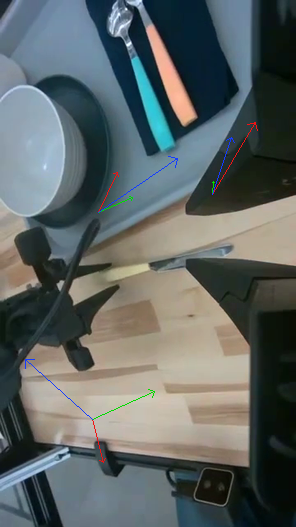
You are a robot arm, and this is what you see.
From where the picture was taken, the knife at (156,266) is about 0.338 meters away.
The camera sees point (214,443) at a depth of 0.339 meters.
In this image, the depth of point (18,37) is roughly 0.394 meters.
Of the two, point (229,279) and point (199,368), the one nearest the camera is point (229,279).
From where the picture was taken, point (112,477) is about 0.455 meters away.
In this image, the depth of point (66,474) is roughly 0.523 meters.
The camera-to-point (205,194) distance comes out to 0.085 meters.
